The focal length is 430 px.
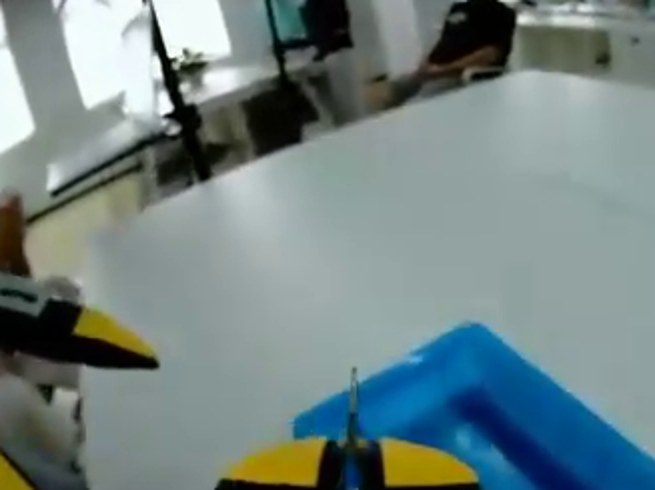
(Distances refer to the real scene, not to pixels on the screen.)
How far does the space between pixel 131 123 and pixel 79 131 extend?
3.227m

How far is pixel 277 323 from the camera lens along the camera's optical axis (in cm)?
36.8

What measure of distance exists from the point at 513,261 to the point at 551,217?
92 millimetres

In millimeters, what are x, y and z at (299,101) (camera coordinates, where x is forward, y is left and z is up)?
(2267, 161, 801)

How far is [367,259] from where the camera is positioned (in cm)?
42.3

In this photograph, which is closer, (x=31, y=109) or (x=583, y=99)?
(x=583, y=99)

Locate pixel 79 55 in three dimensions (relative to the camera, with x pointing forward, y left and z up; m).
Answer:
(3.169, 2.336, 1.736)

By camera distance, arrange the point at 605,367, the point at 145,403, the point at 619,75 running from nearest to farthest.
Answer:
1. the point at 605,367
2. the point at 145,403
3. the point at 619,75

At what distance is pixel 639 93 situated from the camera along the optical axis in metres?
0.716

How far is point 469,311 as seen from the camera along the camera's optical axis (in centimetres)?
32.3

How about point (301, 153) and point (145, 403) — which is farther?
point (301, 153)

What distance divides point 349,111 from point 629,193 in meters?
1.978

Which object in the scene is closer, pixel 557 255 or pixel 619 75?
pixel 557 255

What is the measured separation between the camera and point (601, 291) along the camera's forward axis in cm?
29.5

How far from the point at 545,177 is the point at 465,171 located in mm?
111

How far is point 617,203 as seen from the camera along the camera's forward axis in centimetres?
39.3

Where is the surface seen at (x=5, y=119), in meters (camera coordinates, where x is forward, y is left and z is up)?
(3.060, 3.101, 1.162)

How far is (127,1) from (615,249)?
419.3 cm

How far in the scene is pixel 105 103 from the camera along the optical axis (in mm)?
3455

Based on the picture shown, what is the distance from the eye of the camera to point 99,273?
542 millimetres

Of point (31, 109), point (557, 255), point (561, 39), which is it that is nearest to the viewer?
point (557, 255)

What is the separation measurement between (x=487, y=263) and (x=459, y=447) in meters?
0.193

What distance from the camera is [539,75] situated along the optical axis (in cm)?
97.1
